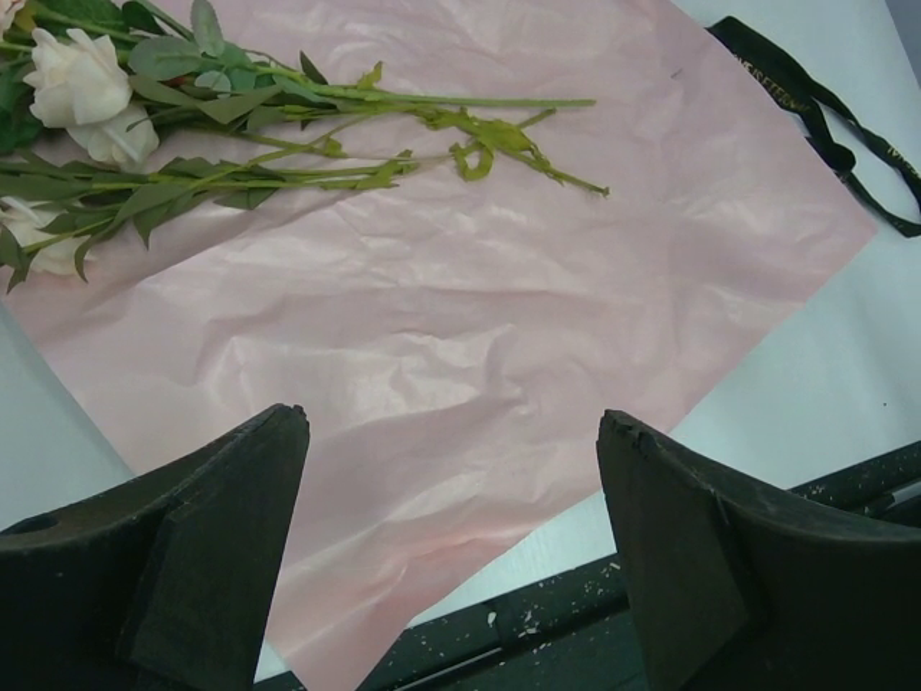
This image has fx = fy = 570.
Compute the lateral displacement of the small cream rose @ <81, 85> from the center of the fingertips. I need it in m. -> left: 0.164 m
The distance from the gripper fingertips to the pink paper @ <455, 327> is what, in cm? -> 21.6 cm
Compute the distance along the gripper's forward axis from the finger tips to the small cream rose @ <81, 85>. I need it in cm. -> 16.7 cm
